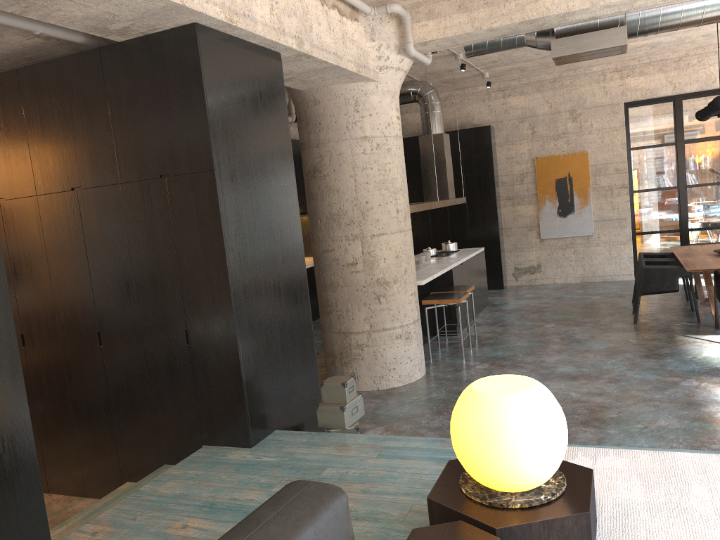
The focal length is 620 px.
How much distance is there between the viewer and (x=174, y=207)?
383 centimetres

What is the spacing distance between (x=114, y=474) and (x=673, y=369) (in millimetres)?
4976

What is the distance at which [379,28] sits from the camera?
18.9 feet

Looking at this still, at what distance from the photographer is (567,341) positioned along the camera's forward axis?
24.2 ft

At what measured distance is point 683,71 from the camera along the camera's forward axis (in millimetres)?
10379

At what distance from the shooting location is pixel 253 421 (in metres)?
3.91

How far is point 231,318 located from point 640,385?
3815mm

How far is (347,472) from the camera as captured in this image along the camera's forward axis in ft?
11.1

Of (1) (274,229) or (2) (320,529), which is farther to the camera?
(1) (274,229)

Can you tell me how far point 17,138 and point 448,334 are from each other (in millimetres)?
5021

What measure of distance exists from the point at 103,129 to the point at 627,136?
961cm

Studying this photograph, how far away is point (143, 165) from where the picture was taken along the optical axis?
12.7 feet

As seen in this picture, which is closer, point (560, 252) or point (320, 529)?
point (320, 529)

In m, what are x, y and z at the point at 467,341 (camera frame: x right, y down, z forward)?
(1.37, 0.91, 7.91)

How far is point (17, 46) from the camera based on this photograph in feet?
13.6

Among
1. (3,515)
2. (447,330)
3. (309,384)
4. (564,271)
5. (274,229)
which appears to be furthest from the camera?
(564,271)

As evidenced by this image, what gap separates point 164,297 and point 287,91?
3171 millimetres

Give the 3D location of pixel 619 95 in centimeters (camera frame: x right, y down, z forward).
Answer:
(448, -302, 1079)

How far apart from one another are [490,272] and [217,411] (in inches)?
333

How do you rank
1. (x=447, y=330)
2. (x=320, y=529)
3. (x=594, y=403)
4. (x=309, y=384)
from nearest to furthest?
(x=320, y=529)
(x=309, y=384)
(x=594, y=403)
(x=447, y=330)

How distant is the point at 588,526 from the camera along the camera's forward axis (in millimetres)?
2264

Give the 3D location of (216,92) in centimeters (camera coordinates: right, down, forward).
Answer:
(-86, -107, 375)

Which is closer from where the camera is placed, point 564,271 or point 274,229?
point 274,229
